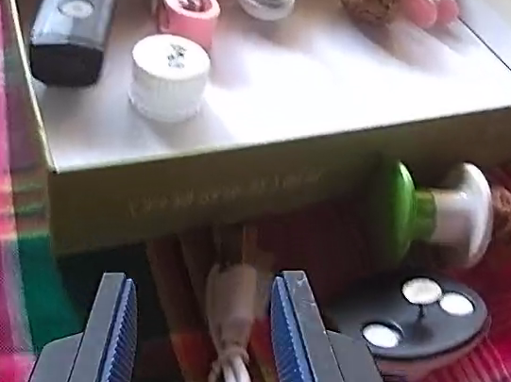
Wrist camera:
**Would a 0.58 in gap between the fingers be wide enough for the white bottle cap at (167, 86)?**
no

**Consider the black remote. Is the pink clip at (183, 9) to its right or its left in the image?**
right

**Which horizontal direction in the frame leads the white bottle cap at (167, 86) to the black remote?**
left

**To get the white bottle cap at (167, 86) to the pink clip, which way does it have to go in the frame: down or up?**
up

